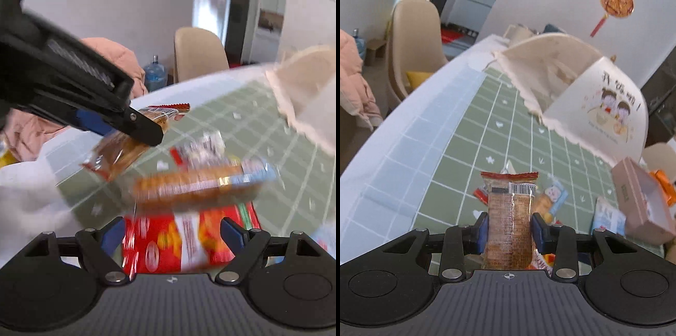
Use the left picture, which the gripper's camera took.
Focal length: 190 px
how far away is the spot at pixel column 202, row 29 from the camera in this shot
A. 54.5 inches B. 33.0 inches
B
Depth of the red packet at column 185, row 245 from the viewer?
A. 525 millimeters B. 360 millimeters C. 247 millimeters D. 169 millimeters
D
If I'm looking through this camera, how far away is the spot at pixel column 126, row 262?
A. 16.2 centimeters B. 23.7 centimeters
A
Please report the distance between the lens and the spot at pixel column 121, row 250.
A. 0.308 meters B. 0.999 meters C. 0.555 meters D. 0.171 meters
D
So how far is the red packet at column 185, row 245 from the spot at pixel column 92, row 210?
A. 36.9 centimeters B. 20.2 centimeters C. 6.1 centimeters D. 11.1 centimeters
D
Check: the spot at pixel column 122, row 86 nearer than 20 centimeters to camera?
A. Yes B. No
A
